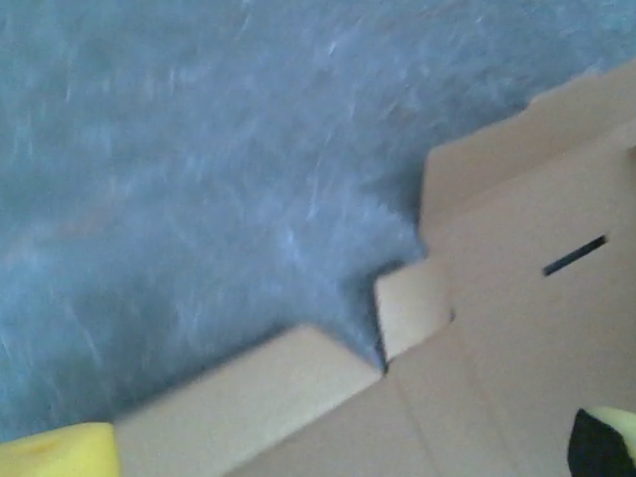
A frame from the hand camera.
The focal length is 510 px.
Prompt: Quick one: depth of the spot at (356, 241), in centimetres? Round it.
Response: 21cm

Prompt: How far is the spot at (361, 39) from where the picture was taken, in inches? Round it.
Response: 9in

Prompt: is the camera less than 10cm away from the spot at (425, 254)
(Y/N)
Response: N

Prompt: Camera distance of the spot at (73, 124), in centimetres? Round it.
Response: 18cm

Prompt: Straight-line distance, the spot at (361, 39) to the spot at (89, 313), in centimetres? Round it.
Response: 15cm

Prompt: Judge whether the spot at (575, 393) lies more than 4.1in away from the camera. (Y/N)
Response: Y

